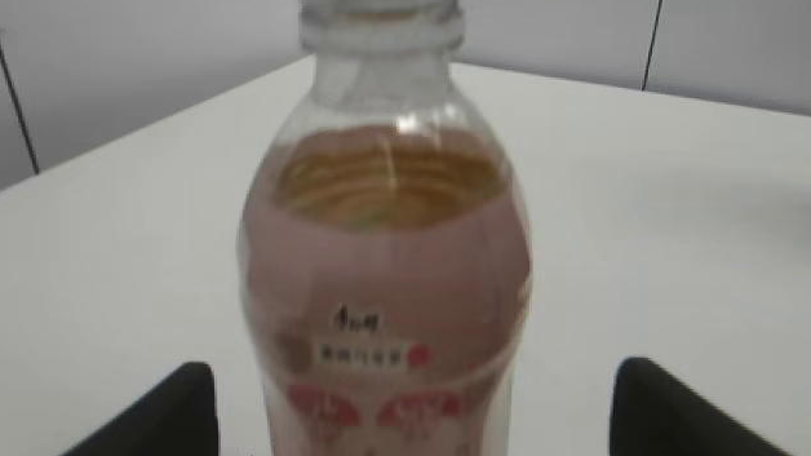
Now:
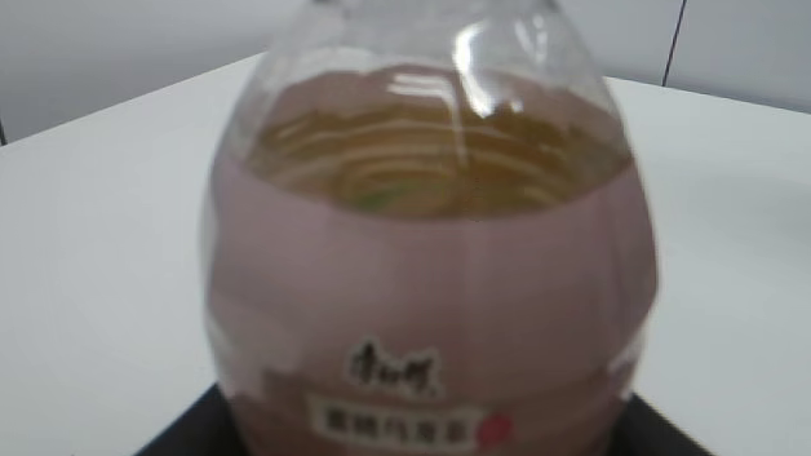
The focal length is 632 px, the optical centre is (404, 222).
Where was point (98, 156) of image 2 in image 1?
[123, 181]
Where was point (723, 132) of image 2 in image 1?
[694, 131]
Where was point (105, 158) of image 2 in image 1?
[129, 182]
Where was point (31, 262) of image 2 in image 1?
[72, 275]
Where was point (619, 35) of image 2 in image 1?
[597, 44]
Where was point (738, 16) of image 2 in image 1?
[706, 22]
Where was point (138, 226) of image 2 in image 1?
[160, 241]
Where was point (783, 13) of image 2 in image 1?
[748, 17]
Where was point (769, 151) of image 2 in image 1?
[735, 148]
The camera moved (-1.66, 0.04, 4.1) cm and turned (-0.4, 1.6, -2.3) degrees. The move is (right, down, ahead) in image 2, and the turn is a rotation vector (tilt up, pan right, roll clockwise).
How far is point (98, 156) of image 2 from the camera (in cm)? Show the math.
In image 1: (123, 181)
Lens distortion: small
Without the rotation = (123, 181) rotated by (0.4, -1.6, 2.3) degrees = (103, 164)
Parallax in y = 164 - 156 = 8 px, too small to triangulate
Depth by eye ~ 31.9 cm
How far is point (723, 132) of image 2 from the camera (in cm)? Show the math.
In image 1: (694, 131)
Lens distortion: small
Without the rotation = (694, 131) rotated by (0.4, -1.6, 2.3) degrees = (677, 139)
Parallax in x = 677 - 723 = -46 px
Pixels from centre = 677 - 404 = 273 px
Depth = (focal length * move right - pixels from centre * move ahead) / parallax = (632 * (-1.66) - 273 * 4.1) / (-46) = (-1049.12 - 1119.3) / (-46) = -2168.42 / (-46) = 47.1 cm
